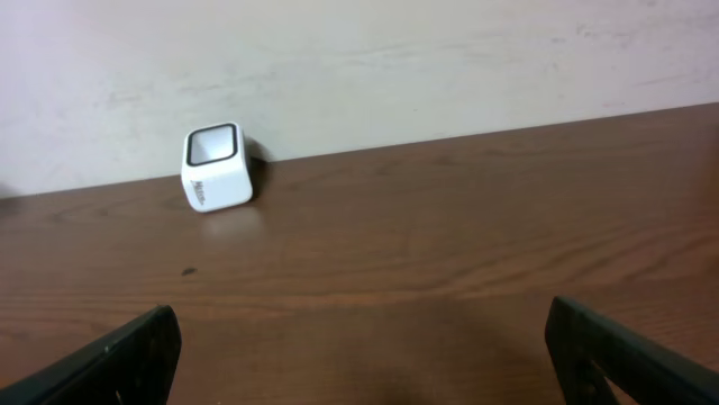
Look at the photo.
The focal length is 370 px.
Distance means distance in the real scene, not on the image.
1. Between the spot at pixel x=116, y=30 and the spot at pixel x=126, y=88, what's the distance?
8.4 centimeters
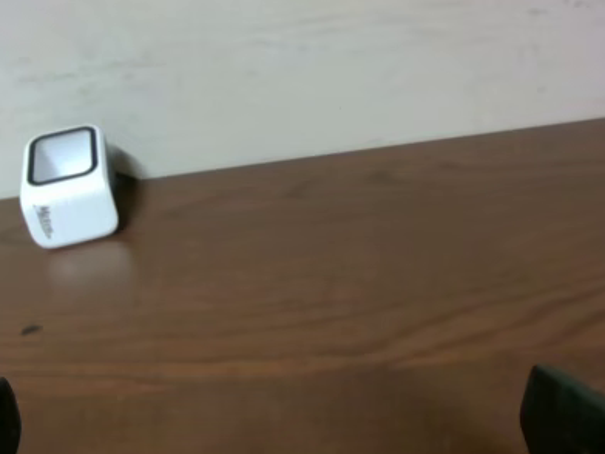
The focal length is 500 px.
2. Between the spot at pixel x=192, y=206 and the spot at pixel x=565, y=67, what's the distance?
43.8 centimeters
